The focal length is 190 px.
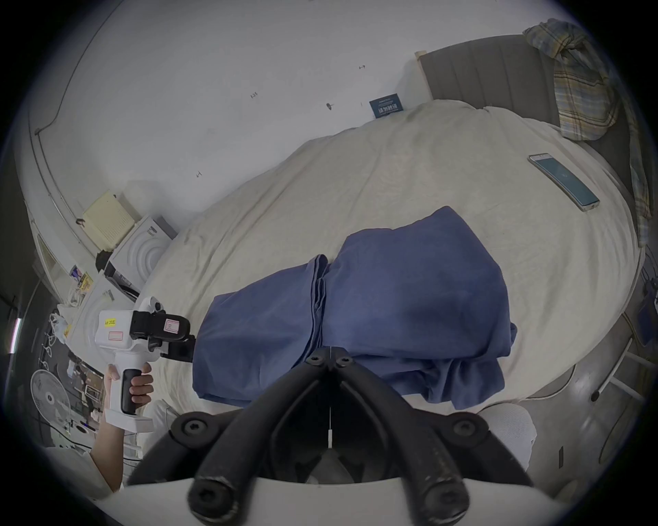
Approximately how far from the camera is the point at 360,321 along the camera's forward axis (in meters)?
0.150

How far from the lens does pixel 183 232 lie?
1108mm

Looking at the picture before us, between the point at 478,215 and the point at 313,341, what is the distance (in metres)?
0.252

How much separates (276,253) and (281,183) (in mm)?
384

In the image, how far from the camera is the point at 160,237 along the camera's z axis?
120.5 cm

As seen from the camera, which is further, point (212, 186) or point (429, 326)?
point (212, 186)

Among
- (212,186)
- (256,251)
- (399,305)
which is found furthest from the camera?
(212,186)

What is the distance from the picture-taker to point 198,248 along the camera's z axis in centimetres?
62.7

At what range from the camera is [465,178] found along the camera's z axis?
0.831ft

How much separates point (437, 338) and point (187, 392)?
0.382m

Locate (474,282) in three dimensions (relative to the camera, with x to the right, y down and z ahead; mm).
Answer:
(103, 13, 113)

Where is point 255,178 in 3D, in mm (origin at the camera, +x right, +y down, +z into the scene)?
(-420, -489, 1001)

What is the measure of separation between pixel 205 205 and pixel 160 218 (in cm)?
56.1

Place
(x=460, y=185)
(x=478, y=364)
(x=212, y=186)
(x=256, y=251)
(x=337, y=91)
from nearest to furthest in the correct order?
(x=478, y=364) < (x=460, y=185) < (x=256, y=251) < (x=337, y=91) < (x=212, y=186)

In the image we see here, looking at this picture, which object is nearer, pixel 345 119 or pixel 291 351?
pixel 291 351

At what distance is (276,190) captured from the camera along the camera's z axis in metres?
0.606

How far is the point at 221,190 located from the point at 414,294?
1455 millimetres

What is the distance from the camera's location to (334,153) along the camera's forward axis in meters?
0.610

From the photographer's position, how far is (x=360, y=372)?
0.075 meters

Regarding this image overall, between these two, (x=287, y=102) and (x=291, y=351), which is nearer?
(x=291, y=351)

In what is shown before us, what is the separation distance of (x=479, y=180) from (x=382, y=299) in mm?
273

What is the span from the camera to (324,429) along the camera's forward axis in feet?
0.253

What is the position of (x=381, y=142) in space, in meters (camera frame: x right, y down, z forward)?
(0.156, -0.355, 0.489)
